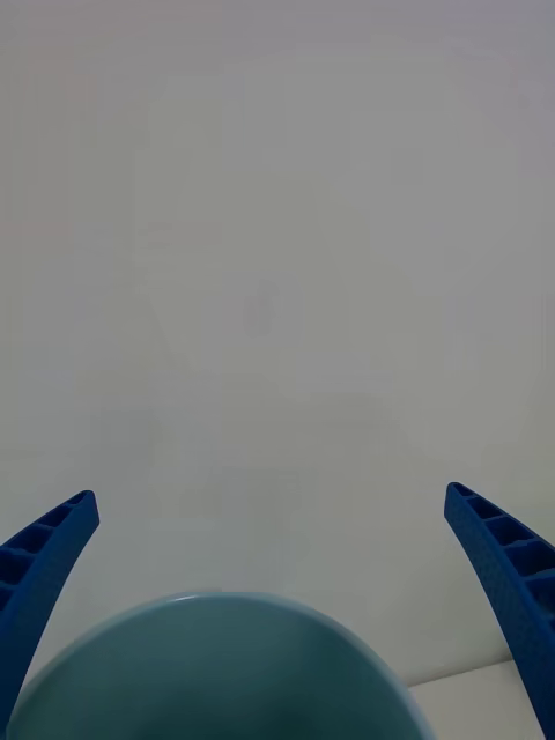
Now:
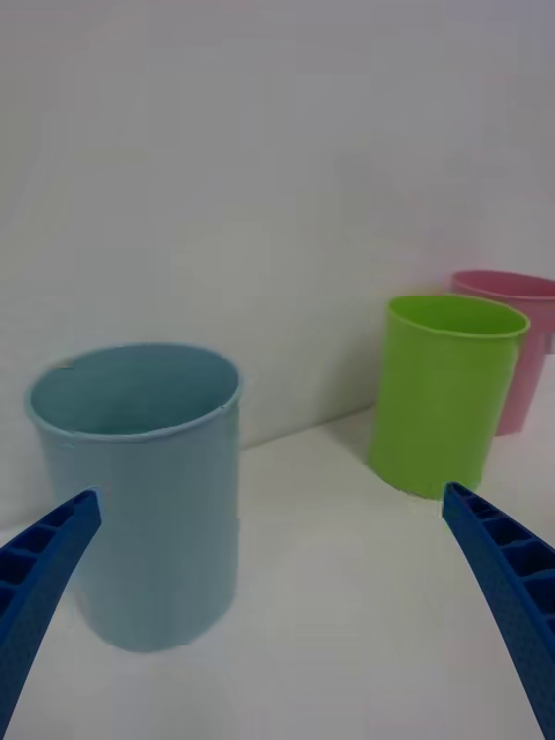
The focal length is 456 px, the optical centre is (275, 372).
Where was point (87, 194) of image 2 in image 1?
[192, 318]
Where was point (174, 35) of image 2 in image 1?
[368, 72]
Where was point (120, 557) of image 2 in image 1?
out of view
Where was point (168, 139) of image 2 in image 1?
[334, 235]
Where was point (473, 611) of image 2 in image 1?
out of view
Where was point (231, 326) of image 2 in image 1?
[389, 517]
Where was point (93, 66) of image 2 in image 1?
[230, 121]
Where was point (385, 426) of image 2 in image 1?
out of view
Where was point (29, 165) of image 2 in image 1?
[108, 273]
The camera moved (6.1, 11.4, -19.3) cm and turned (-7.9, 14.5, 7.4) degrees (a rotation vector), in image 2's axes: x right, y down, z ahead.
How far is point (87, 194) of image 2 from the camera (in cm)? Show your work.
In image 1: (192, 318)
Lens distortion: small
With the camera's turn undone = (192, 318) rotated by (7.9, -14.5, -7.4) degrees = (49, 266)
Shift in y = 266 - 194 = 72 px
Pixels from centre = 266 - 372 = -106 px
Depth = (focal length * move down - pixels from centre * move ahead) / shift = (456 * 11.4 - (-106) * (-19.3)) / 72 = (5198.4 - 2045.8) / 72 = 3152.6 / 72 = 43.8 cm
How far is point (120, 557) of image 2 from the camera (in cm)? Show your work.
In image 1: out of view, so can't triangulate
Depth ≈ 33.1 cm
